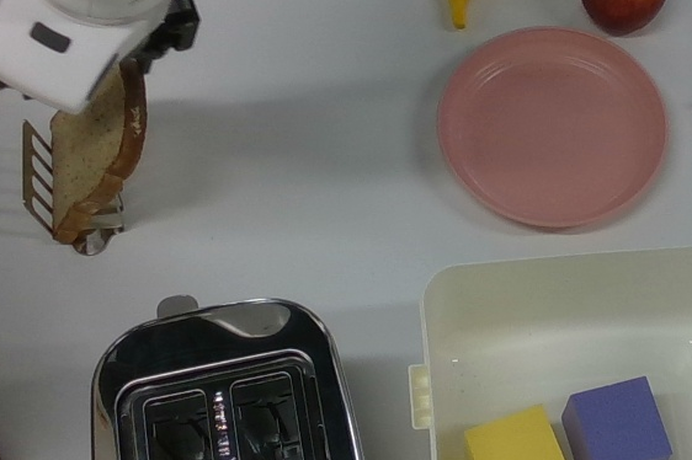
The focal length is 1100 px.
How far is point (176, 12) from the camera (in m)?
0.759
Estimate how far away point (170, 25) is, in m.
0.768
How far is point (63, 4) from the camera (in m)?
0.612
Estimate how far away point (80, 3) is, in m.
0.605
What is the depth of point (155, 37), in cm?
80.1
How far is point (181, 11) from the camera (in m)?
0.758
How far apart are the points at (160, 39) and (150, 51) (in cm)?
2.3
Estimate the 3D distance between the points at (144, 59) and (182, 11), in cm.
7.8
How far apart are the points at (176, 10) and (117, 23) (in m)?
0.131
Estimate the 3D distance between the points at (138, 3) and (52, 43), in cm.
5.5
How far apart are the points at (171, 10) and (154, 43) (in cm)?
4.5
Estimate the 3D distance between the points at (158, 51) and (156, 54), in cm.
0.7
